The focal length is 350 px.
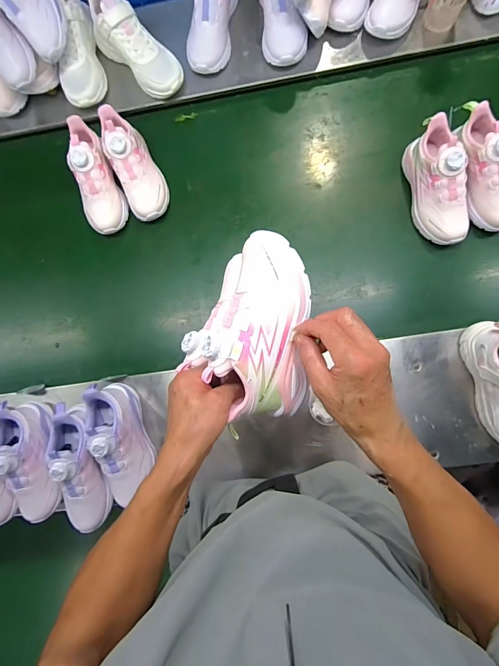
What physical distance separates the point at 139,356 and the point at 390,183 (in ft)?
2.064

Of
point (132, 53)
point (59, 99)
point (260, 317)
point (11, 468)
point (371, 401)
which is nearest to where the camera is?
point (371, 401)

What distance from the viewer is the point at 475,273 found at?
0.689 meters

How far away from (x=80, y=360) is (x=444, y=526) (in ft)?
2.293

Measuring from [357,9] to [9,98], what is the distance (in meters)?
0.755

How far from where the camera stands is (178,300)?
0.734m

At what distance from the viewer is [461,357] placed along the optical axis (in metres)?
0.631

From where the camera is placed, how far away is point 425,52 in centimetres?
73.2

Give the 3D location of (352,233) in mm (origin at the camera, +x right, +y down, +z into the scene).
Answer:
(210, -203, 705)

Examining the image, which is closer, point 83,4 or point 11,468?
point 11,468

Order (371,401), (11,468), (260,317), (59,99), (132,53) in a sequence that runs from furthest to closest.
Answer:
(59,99) > (132,53) > (11,468) > (260,317) > (371,401)

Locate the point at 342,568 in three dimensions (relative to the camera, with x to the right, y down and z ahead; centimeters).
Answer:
(8.1, 20.4, 30.0)

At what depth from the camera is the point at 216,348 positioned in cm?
36.6

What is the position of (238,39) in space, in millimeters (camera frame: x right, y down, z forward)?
(-25, -637, 752)

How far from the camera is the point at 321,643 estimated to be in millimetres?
229

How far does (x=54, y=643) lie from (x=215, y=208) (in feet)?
2.298

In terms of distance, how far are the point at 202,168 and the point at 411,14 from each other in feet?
1.667

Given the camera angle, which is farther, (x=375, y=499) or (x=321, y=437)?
(x=321, y=437)

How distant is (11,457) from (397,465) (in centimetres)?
61.6

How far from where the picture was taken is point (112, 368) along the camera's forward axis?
0.734m

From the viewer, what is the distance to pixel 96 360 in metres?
0.740

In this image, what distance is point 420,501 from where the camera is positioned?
32.2cm
